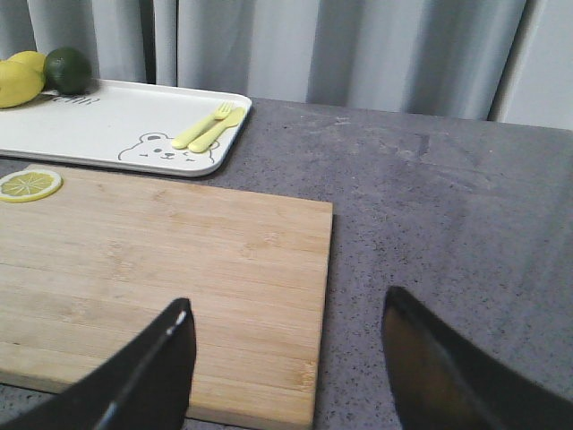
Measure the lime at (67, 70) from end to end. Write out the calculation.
Actual size ≈ 6.7 cm
Edge pixels: (67, 47), (67, 93)
Size in pixels = 93 - 47 = 46 px
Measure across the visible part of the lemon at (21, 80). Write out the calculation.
Actual size ≈ 5.3 cm
Edge pixels: (21, 64), (21, 103)
Size in pixels = 103 - 64 = 39 px
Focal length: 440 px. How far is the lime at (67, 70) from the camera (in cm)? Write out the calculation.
Depth = focal length · actual size / size in pixels = 440 · 6.7 / 46 = 64.1 cm
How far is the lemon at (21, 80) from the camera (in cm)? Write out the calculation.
Depth = focal length · actual size / size in pixels = 440 · 5.3 / 39 = 59.8 cm
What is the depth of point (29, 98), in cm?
63.2
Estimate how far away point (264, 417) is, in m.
0.25
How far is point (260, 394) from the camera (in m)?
0.26
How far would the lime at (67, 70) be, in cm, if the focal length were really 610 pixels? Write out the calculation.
Depth = focal length · actual size / size in pixels = 610 · 6.7 / 46 = 88.8 cm
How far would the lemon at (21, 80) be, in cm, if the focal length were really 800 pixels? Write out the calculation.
Depth = focal length · actual size / size in pixels = 800 · 5.3 / 39 = 108.7 cm
